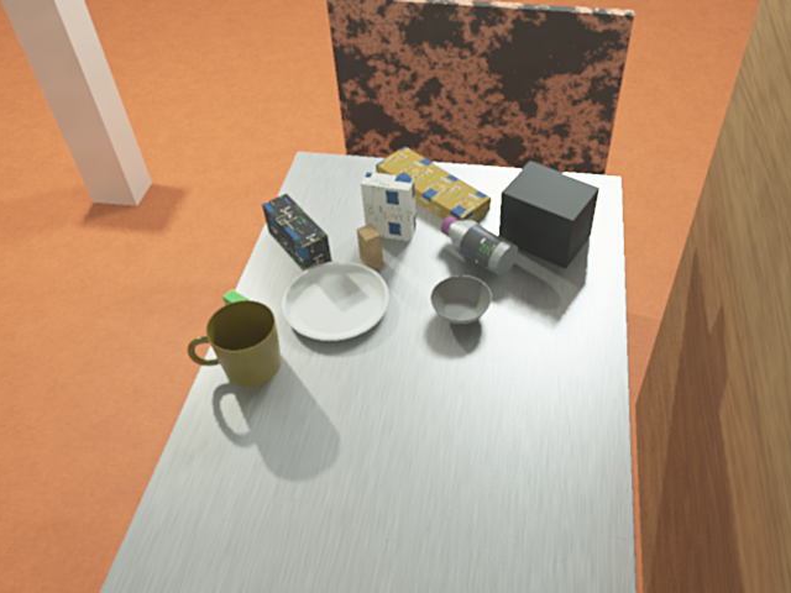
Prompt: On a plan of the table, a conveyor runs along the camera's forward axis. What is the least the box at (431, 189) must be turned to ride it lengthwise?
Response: roughly 41°

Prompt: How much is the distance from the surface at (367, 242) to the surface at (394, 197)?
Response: roughly 8.4 cm

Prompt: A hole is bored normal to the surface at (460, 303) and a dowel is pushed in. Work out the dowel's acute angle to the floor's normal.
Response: roughly 3°

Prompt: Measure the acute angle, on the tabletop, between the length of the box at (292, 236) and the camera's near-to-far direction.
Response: roughly 31°

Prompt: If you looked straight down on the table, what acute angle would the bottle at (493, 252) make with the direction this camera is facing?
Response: roughly 42°

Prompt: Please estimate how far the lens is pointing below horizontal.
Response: roughly 47°

